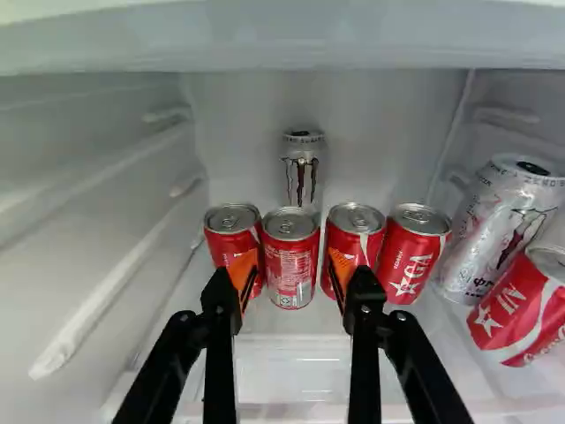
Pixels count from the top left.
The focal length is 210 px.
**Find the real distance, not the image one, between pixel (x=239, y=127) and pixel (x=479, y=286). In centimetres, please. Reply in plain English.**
Between pixel (x=239, y=127) and pixel (x=479, y=286), the distance is 34.9 cm.

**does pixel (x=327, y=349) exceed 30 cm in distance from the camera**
yes

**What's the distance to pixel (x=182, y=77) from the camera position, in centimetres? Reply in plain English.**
Pixel (x=182, y=77) lies at roughly 27.3 cm from the camera.

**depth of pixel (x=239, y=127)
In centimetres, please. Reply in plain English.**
The range from the camera to pixel (x=239, y=127) is 30.6 cm.

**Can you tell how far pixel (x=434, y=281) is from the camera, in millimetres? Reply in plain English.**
The distance between the lens and pixel (x=434, y=281) is 250 mm.

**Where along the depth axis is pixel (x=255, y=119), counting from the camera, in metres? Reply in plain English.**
The depth of pixel (x=255, y=119) is 0.300 m.

